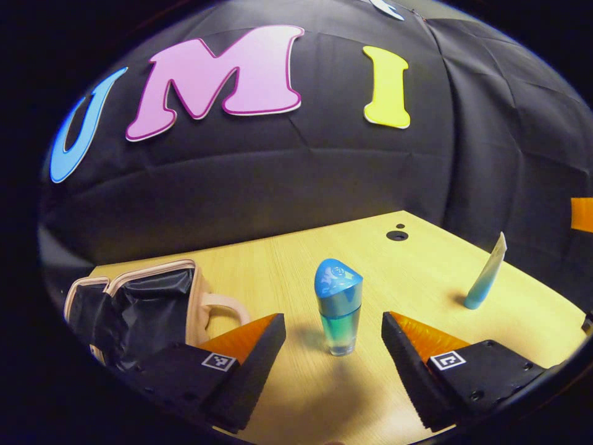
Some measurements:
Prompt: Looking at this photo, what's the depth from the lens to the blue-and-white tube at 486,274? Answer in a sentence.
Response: The picture puts the blue-and-white tube at 486,274 at a depth of 14.7 centimetres.

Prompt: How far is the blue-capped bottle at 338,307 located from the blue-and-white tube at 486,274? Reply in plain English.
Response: Straight-line distance, the blue-capped bottle at 338,307 to the blue-and-white tube at 486,274: 20.3 centimetres.

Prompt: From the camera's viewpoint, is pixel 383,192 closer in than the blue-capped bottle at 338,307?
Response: No

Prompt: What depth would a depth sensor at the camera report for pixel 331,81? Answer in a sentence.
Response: The camera is separated from pixel 331,81 by 30.2 centimetres.

